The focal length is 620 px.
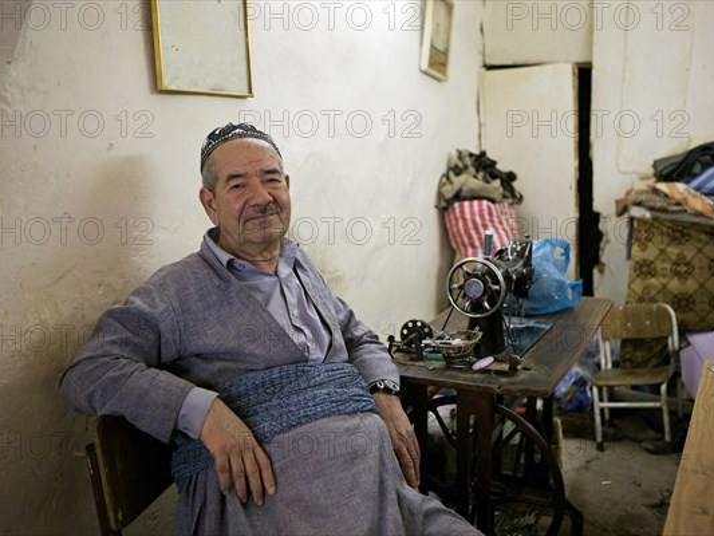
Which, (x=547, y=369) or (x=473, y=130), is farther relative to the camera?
(x=473, y=130)

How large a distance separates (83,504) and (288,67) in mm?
1860

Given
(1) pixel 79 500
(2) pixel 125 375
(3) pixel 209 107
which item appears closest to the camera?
(2) pixel 125 375

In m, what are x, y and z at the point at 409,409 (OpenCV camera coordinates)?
(0.20, 0.54, 2.36)

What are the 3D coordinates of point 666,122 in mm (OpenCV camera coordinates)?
(2304, -1082, 4590)

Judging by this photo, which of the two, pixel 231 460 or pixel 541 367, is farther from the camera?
pixel 541 367

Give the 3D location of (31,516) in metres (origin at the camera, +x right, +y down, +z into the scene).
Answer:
(-0.88, 0.67, 1.71)

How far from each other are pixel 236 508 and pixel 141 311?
1.83 ft

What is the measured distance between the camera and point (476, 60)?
16.4 ft

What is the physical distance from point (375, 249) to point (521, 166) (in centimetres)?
211

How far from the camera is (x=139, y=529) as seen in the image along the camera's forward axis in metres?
2.09

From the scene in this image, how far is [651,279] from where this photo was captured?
4.04 m

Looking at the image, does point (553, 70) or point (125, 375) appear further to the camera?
point (553, 70)

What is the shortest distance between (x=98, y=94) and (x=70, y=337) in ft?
2.32

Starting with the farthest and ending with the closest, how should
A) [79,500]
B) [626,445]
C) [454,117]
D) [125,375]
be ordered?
[454,117] → [626,445] → [79,500] → [125,375]

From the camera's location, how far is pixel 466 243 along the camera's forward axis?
4356 mm

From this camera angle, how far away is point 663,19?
177 inches

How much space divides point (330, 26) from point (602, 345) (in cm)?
251

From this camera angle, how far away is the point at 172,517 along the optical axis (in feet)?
7.27

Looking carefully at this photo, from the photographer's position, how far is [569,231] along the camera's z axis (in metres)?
4.90

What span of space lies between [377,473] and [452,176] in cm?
314

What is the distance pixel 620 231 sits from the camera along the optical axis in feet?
15.4

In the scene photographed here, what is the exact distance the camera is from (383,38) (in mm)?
3488
